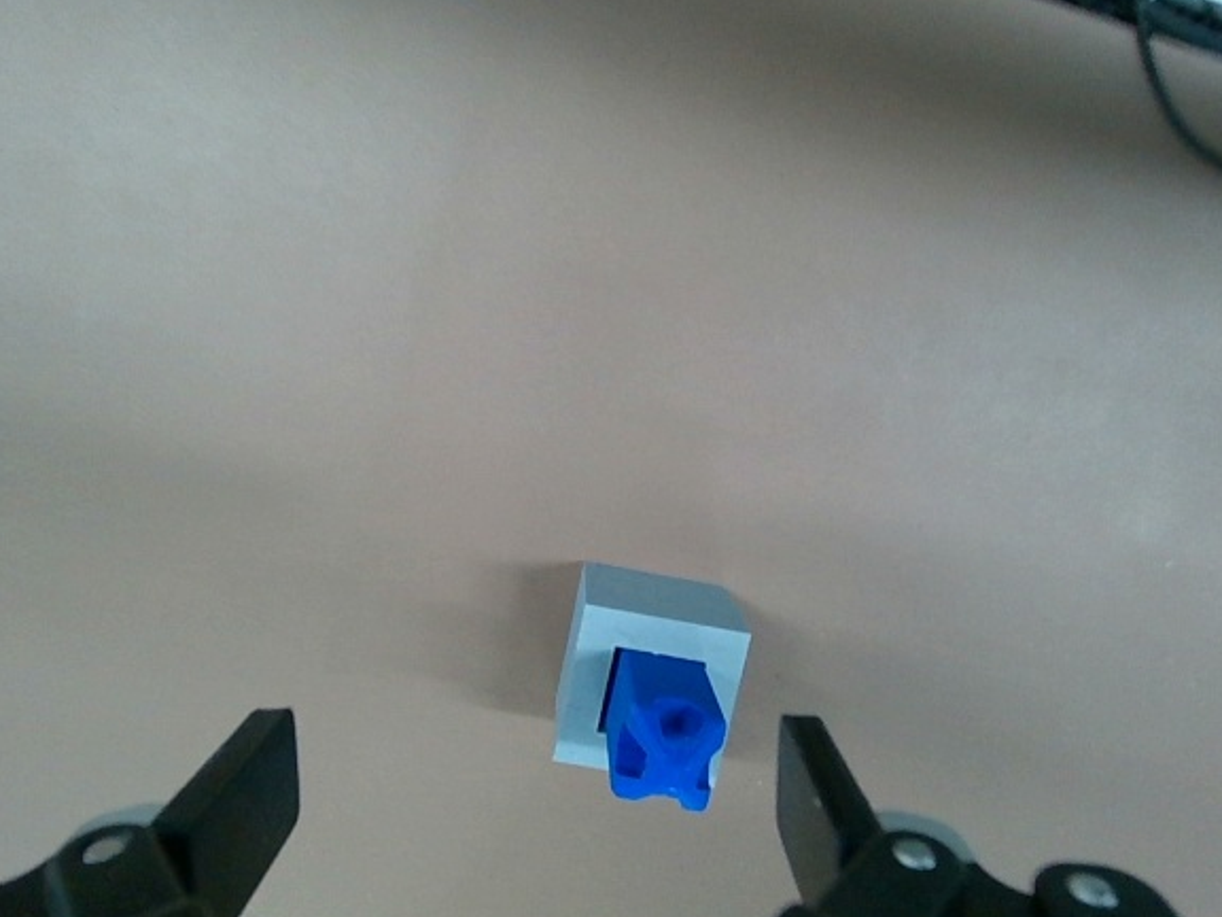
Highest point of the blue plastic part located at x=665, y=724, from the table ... 14.8 centimeters
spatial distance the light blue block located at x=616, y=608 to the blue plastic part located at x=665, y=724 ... 7.3 centimeters
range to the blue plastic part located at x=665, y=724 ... 37.9 centimeters
